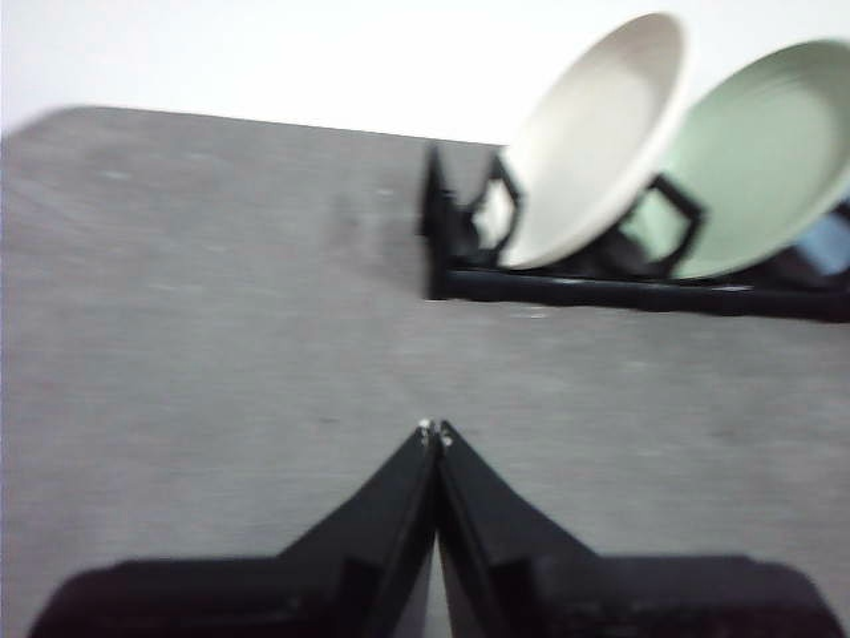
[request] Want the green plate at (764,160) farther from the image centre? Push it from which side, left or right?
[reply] left
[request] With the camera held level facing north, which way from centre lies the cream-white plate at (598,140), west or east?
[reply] east
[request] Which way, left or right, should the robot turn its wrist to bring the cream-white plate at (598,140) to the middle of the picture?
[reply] right
